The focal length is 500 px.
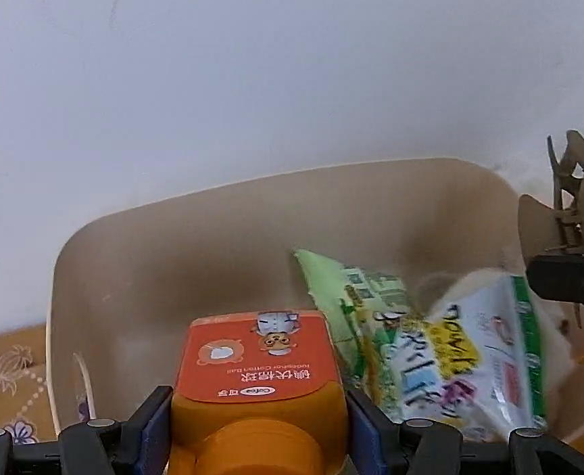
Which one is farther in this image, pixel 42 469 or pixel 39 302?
pixel 39 302

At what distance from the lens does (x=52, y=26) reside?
0.214m

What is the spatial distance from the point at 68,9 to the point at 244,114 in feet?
0.364

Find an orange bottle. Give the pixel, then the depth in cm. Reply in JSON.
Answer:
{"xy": [257, 398], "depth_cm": 12.0}

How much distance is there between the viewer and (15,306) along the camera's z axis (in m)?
0.340

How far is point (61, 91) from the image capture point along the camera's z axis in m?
0.240

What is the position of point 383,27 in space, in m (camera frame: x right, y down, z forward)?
(0.049, -0.111, 0.246)

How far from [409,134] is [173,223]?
0.504 ft

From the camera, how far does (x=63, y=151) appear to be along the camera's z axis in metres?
0.266

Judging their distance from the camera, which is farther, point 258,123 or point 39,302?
point 39,302

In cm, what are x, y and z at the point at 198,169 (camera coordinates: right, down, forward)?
(-5.5, -4.1, 29.1)

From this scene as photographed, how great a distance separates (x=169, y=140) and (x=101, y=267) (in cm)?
8.7

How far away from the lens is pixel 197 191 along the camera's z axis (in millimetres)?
289

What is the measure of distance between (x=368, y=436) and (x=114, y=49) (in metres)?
0.215

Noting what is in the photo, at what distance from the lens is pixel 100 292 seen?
292 mm

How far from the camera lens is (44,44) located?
220mm

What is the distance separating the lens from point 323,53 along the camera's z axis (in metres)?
0.251
